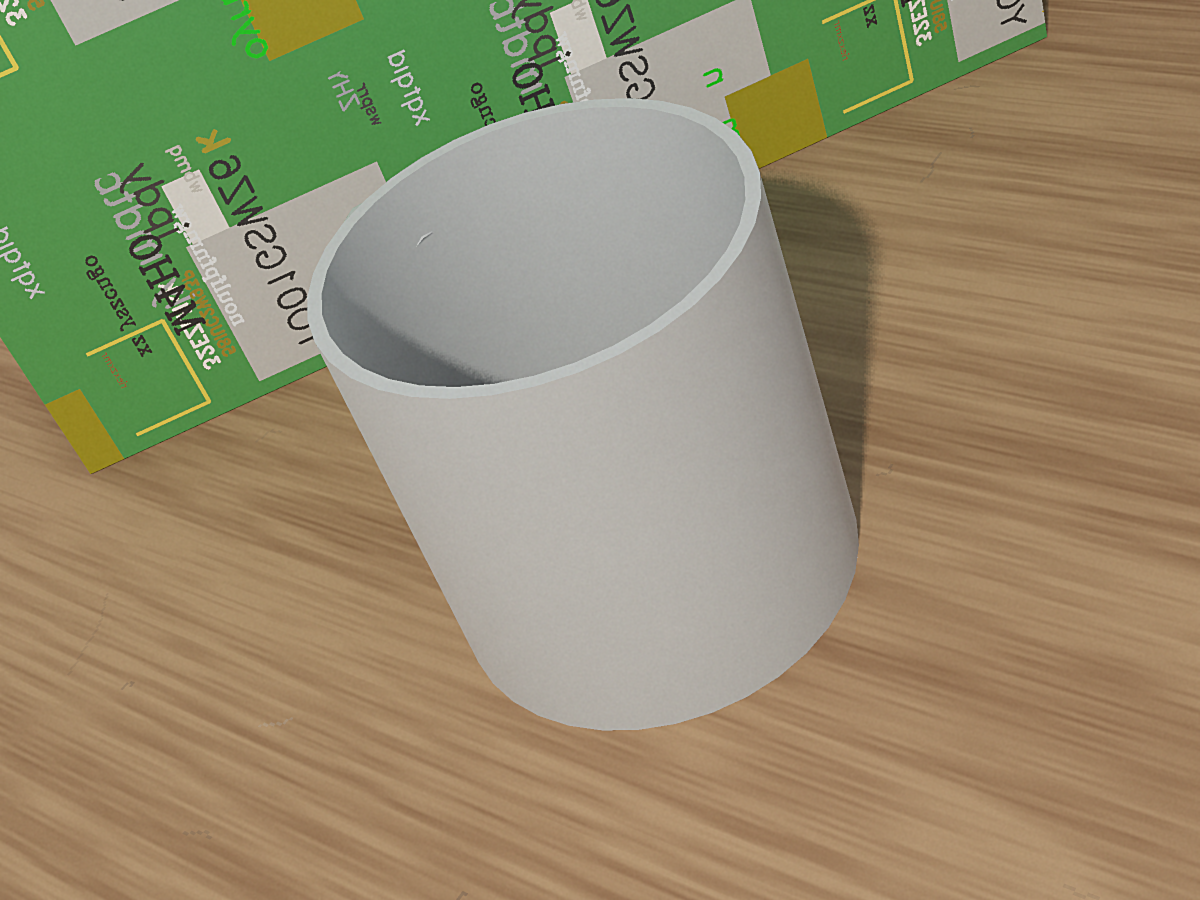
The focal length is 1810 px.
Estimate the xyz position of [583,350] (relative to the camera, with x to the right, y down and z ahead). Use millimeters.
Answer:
(-4, -23, 420)

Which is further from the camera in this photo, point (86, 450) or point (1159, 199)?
point (86, 450)

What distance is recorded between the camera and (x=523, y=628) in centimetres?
36.2

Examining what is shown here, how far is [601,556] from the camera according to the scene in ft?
1.121

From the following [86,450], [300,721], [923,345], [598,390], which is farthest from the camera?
[86,450]

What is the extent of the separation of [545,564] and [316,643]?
9.9 cm

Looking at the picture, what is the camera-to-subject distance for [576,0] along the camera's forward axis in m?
0.464

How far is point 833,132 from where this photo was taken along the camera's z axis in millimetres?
513

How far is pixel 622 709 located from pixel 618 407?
8.0 centimetres

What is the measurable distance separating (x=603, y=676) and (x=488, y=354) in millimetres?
84

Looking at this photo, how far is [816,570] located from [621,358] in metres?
0.082

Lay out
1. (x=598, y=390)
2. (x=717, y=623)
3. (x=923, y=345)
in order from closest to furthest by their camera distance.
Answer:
(x=598, y=390), (x=717, y=623), (x=923, y=345)

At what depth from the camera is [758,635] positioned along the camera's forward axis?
36.7 cm

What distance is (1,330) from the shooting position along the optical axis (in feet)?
1.522

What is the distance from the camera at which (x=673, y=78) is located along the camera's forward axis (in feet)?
1.594

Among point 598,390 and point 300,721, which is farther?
point 300,721

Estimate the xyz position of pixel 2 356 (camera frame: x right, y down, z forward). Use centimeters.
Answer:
(-18.4, -2.9, 55.7)

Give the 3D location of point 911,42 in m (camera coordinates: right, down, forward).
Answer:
(0.087, -0.113, 0.504)

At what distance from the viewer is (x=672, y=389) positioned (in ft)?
1.059

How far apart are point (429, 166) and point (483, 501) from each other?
83 mm

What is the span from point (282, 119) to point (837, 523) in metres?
0.180

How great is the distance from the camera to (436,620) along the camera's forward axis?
41.7 cm

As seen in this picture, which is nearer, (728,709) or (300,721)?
(728,709)
